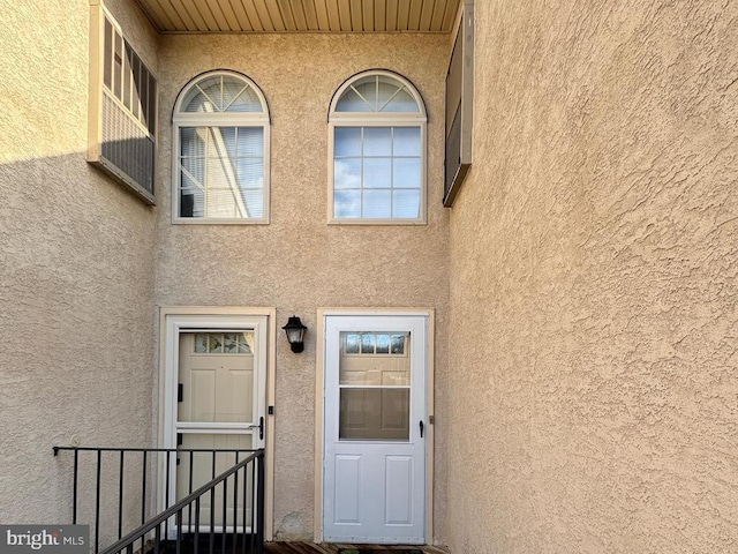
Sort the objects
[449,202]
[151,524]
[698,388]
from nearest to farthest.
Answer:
[698,388] < [151,524] < [449,202]

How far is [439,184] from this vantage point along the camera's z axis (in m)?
4.04

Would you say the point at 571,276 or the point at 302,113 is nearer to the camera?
the point at 571,276

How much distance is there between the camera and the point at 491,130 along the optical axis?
7.67 ft

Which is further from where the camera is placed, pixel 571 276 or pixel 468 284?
pixel 468 284

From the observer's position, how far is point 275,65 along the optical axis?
13.3ft

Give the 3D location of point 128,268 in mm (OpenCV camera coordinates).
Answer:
(-1801, -65, 3617)

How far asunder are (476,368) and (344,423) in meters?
1.69

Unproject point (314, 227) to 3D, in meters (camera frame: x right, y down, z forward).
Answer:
(-0.46, -0.41, 4.03)

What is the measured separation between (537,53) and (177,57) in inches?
137

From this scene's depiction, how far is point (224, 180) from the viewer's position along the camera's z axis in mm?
4137

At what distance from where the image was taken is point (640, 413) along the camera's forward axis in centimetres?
95

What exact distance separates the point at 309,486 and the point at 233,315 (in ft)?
5.03

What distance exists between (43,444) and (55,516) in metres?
0.46

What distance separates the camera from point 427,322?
3.98 metres

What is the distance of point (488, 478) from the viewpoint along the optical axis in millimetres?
2330

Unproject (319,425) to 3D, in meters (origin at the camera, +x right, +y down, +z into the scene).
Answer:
(-0.40, 1.21, 3.95)

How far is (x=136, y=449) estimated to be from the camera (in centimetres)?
306

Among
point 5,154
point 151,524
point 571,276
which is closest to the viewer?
point 571,276

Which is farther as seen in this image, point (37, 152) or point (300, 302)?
point (300, 302)

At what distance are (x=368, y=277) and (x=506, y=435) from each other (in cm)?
220

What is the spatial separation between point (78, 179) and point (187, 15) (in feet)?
5.65

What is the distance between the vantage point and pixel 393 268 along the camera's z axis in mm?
4016
